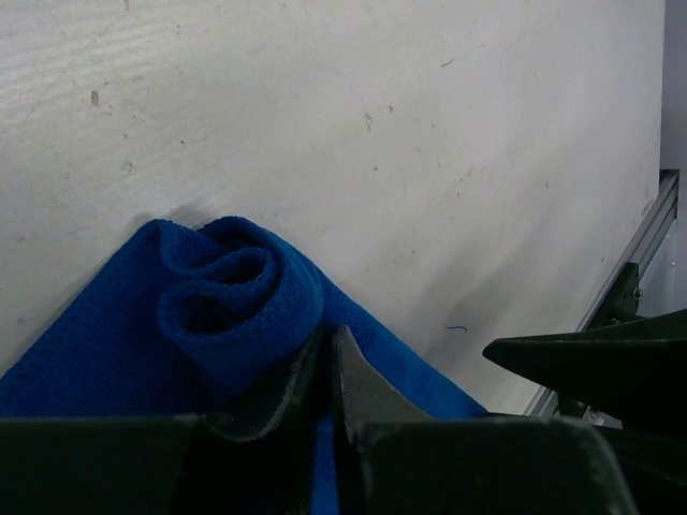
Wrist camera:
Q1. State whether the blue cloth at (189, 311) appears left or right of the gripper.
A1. Left

